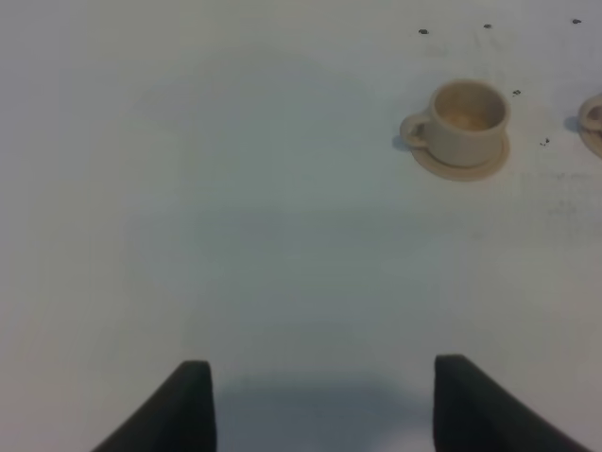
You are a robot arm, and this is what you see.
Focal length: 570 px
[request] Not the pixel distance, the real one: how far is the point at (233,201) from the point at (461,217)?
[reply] 0.150 meters
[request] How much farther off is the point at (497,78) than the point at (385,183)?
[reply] 0.065 meters
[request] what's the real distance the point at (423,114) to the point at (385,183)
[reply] 0.052 meters
